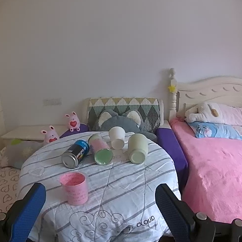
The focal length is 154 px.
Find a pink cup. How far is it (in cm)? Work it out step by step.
Position in the image: (75, 189)
Opposite edges: (64, 191), (87, 185)
Size in the image = √((87 − 64)² + (191 − 185)²) = 24 px
Actual size ≈ 5.5 cm
Depth = focal length × actual size ÷ size in the image = 154 × 5.5 ÷ 24 = 35.3 cm
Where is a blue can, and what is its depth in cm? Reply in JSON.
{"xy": [76, 156], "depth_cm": 49.2}
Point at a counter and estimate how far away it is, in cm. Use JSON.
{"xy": [127, 193], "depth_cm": 37.9}
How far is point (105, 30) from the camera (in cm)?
122.2
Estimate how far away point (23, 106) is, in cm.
184.5
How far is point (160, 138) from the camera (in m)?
1.041
